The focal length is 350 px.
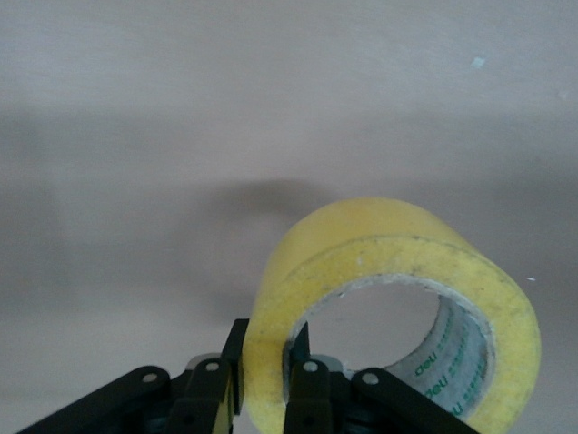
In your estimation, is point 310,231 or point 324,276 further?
point 310,231

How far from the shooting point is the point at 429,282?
0.118 metres

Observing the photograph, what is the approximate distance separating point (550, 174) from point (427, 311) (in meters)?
0.141

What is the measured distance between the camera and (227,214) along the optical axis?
0.837 ft

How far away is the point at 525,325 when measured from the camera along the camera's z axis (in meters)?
0.121

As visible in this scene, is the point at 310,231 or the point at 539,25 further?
the point at 539,25

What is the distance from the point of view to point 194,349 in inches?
11.42

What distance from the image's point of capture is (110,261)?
0.262 metres

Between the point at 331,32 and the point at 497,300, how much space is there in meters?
0.183

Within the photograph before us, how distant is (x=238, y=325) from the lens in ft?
0.501

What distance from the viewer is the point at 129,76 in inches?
8.79

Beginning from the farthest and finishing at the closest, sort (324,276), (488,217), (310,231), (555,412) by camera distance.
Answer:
(555,412) → (488,217) → (310,231) → (324,276)

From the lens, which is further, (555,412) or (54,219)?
(555,412)

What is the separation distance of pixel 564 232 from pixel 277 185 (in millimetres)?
232

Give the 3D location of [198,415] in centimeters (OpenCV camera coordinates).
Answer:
(-2.3, 5.0, 8.7)

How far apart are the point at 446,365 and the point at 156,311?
213mm

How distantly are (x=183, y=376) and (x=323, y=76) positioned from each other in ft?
0.628

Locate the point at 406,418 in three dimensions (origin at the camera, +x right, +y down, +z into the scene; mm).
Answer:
(31, 53, 91)

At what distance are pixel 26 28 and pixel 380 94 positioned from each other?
0.725ft

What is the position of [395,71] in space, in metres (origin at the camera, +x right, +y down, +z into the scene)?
(0.070, -0.096, 0.231)

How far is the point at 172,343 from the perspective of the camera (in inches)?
11.32

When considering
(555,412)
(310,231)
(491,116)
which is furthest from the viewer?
(555,412)

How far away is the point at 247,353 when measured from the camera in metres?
0.131
